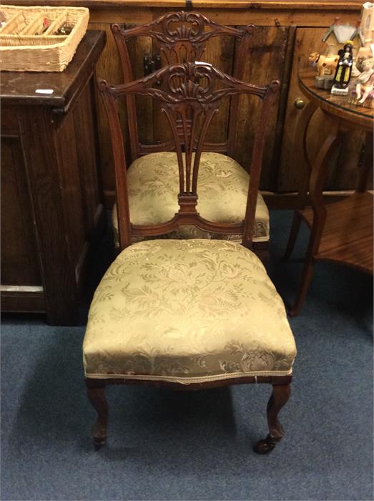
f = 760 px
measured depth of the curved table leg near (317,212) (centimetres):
222
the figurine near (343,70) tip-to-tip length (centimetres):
15
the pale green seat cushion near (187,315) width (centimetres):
46
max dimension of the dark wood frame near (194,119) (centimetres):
96
